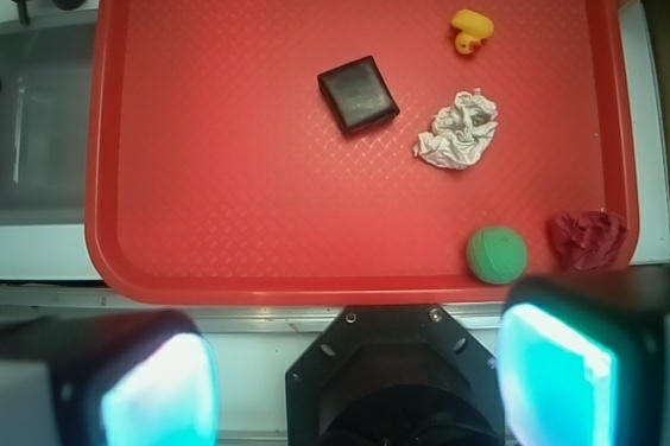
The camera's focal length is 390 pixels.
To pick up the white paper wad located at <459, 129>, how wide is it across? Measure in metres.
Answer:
about 0.066 m
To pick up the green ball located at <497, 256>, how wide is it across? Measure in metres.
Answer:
about 0.045 m
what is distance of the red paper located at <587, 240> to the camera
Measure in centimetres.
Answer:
about 29.1 cm
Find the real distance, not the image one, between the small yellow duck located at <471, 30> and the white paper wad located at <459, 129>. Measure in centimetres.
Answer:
about 8.1 cm
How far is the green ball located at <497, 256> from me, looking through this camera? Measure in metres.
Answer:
about 0.281 m
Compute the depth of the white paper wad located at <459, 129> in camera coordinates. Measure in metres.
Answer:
about 0.308 m
